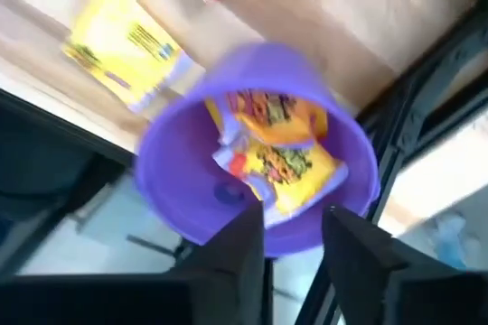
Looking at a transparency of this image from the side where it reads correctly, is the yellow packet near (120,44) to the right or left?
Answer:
left
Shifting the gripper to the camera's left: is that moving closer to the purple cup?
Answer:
yes
